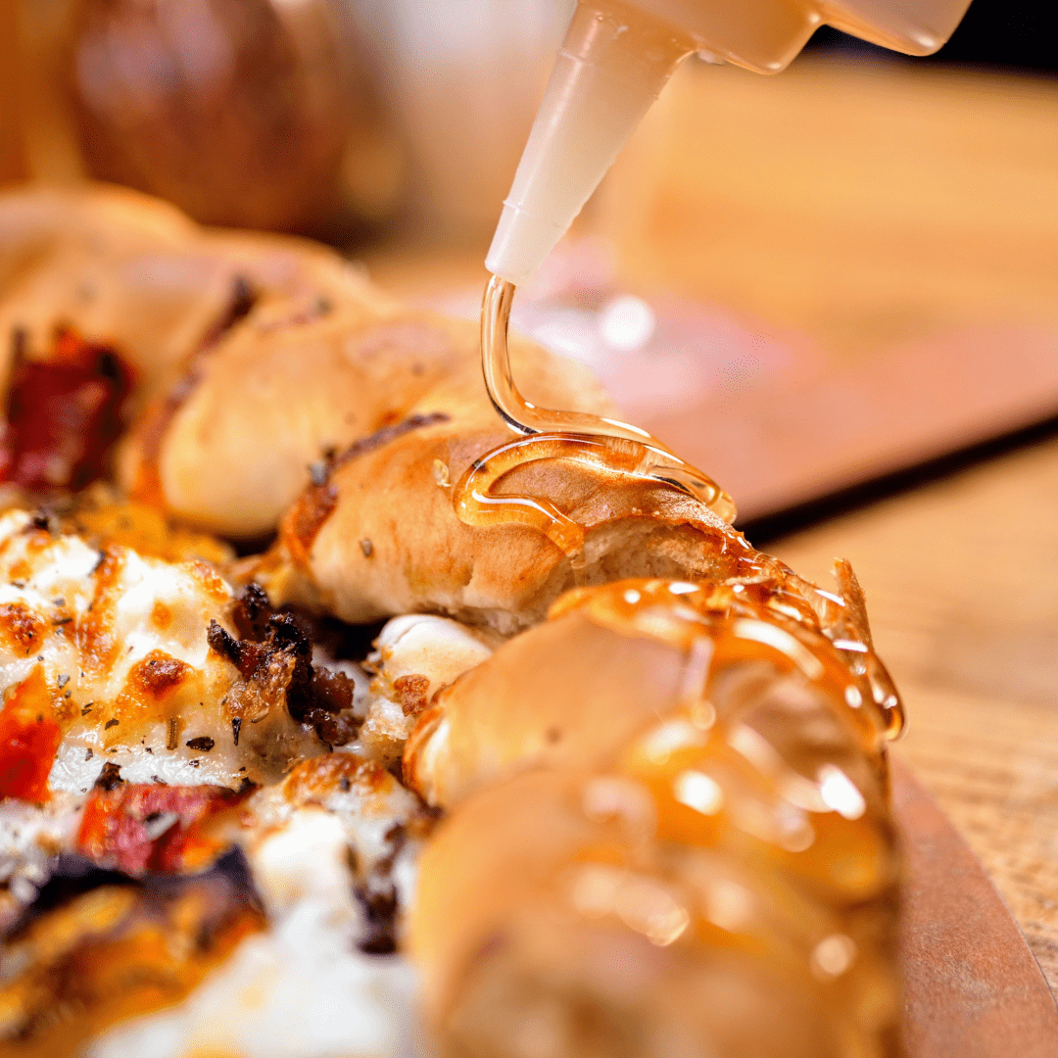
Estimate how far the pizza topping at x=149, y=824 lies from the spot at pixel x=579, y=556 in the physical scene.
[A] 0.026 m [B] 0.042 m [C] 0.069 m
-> [C]
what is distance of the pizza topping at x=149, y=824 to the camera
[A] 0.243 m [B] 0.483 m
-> [A]
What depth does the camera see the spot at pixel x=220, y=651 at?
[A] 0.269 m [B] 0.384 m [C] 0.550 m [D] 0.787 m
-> [A]
